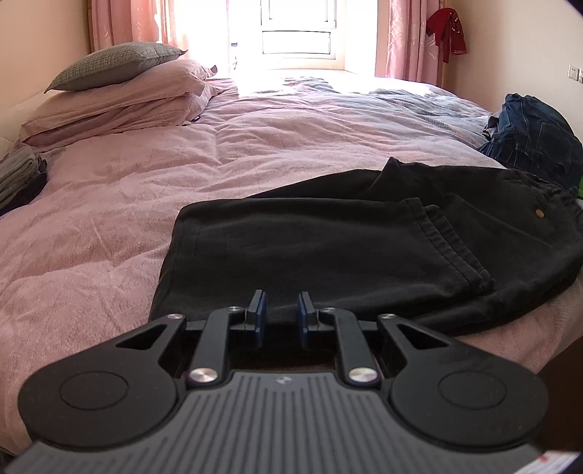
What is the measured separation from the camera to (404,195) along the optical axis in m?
0.292

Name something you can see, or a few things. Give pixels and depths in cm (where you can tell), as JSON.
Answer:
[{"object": "pink duvet", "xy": [182, 164], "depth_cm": 47.6}, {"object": "black pants", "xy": [328, 251], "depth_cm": 22.3}, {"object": "bright window", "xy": [299, 32]}]

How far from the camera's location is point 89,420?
3.6 centimetres

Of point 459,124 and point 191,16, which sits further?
point 191,16

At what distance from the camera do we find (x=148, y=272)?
22.8cm

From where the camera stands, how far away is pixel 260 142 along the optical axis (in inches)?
21.19

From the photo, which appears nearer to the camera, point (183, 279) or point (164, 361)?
point (164, 361)

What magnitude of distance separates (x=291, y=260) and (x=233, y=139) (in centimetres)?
42.1

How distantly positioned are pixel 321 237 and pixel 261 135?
393 mm

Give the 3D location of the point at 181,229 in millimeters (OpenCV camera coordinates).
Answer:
(-99, -2, 247)

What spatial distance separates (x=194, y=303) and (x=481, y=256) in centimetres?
26.6

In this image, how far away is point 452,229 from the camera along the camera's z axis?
0.240 metres

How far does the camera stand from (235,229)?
24.2 centimetres

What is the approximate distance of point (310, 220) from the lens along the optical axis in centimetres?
25.2

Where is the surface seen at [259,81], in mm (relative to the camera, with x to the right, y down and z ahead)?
(-118, -699, 1128)

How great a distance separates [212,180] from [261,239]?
0.225 metres

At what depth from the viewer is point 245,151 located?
509mm

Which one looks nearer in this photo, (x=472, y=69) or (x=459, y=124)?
(x=459, y=124)
